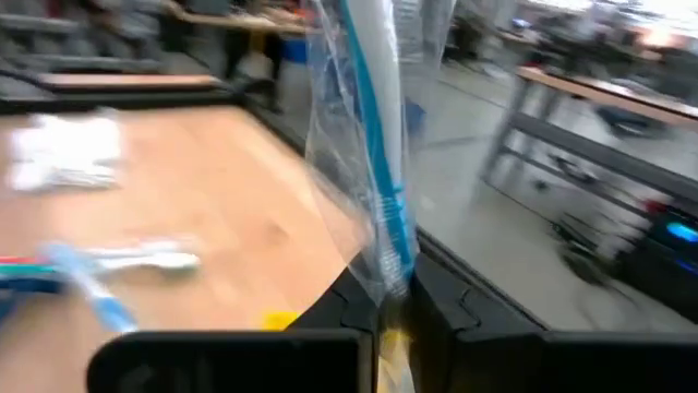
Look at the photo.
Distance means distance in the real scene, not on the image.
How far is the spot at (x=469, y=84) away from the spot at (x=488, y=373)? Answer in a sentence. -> distance from the spot at (x=469, y=84) to the spot at (x=488, y=373) is roughly 5.73 metres
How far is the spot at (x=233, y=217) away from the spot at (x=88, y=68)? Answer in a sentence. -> distance from the spot at (x=233, y=217) to the spot at (x=88, y=68) is roughly 2.03 metres
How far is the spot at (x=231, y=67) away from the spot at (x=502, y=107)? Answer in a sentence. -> distance from the spot at (x=231, y=67) to the spot at (x=502, y=107) is roughly 3.61 metres
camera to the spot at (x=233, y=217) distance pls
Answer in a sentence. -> From the viewpoint of this photo, the spot at (x=233, y=217) is 0.39 metres away.
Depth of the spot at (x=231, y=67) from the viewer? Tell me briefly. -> The spot at (x=231, y=67) is at a depth of 2.57 metres.
